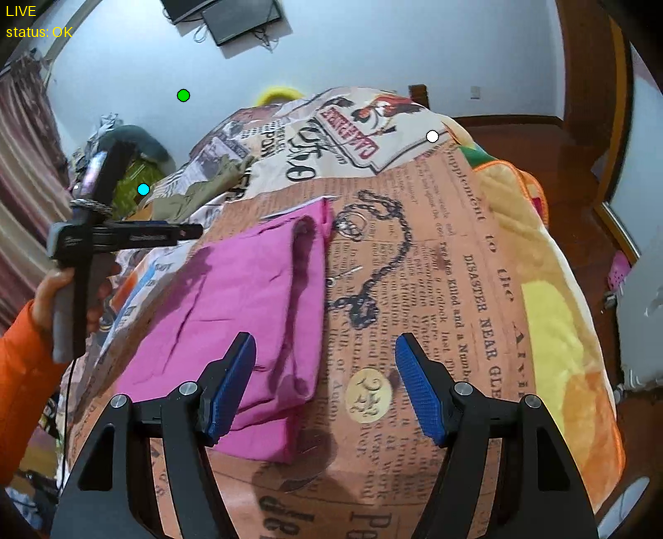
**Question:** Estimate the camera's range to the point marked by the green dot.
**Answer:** Looks like 1153 mm.

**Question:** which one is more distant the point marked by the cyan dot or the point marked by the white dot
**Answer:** That's the point marked by the cyan dot.

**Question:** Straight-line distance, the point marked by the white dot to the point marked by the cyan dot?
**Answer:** 1745 mm or so.

